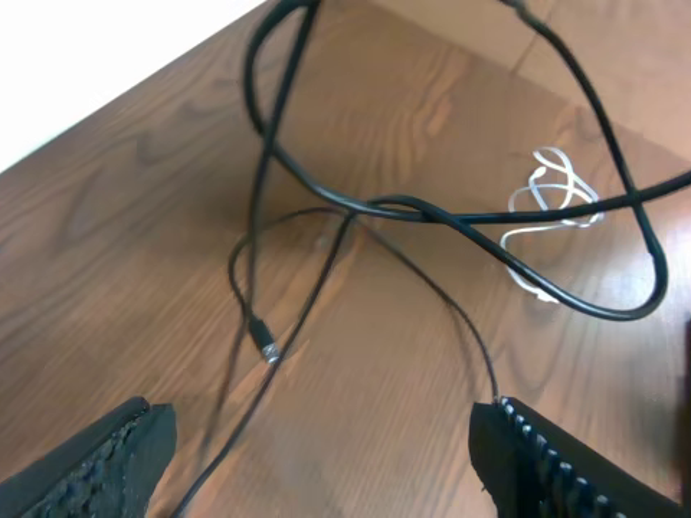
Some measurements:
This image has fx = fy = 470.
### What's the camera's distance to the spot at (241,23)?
That's 70.5 centimetres.

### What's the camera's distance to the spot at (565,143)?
That's 74.1 centimetres.

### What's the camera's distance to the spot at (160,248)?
That's 45.0 centimetres.

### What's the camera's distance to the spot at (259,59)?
That's 66.7 centimetres.

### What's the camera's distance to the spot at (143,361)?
That's 38.6 centimetres.

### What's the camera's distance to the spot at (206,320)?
That's 42.1 centimetres.

